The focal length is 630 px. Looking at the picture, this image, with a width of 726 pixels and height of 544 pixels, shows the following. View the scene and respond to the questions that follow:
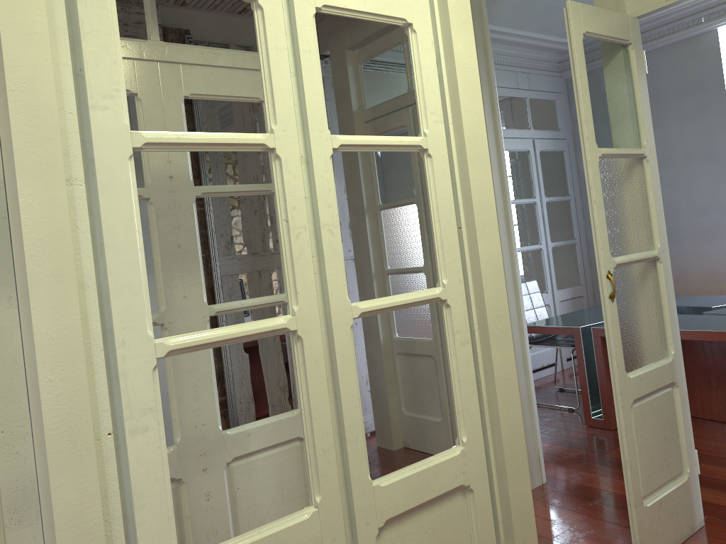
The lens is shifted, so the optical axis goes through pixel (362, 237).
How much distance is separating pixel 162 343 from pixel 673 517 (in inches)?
88.4

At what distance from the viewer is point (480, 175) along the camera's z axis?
187cm

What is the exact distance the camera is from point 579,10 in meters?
2.43

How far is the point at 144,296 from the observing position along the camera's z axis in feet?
4.22

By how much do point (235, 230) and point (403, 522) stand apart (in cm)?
580

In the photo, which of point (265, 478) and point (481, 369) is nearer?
point (481, 369)

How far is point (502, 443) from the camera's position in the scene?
1829mm

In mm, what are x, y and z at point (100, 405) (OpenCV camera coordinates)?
(-507, 326, 1211)

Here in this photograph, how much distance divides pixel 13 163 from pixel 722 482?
3.32 metres

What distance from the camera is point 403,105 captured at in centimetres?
388

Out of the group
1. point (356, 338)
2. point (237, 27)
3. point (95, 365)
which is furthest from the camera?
point (356, 338)

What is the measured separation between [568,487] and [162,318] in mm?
2264

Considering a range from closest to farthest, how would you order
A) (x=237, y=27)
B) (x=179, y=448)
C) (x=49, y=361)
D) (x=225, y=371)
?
(x=49, y=361)
(x=179, y=448)
(x=225, y=371)
(x=237, y=27)

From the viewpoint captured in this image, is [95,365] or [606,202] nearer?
[95,365]

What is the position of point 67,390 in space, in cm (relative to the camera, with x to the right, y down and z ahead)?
(-54, 28, 114)

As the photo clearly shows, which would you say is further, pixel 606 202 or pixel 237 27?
pixel 237 27

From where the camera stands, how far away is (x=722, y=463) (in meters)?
3.27

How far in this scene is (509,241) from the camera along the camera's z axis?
130 inches

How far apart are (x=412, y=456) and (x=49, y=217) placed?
327cm

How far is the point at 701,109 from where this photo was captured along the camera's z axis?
528 centimetres

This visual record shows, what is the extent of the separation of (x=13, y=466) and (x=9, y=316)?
44 centimetres

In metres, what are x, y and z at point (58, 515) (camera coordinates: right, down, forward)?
(-0.54, 0.49, 1.11)

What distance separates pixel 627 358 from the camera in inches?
96.0
